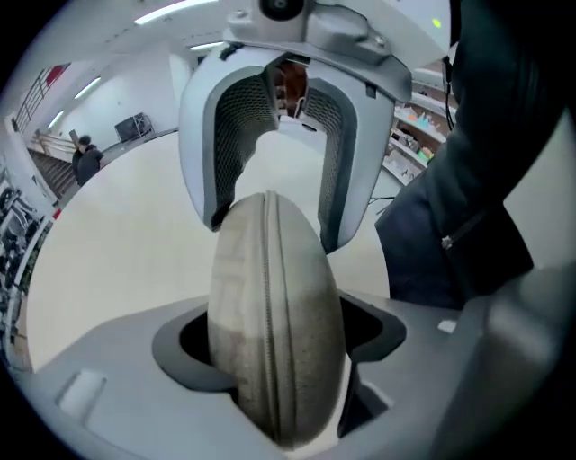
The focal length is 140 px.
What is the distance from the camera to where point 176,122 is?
2.799 metres
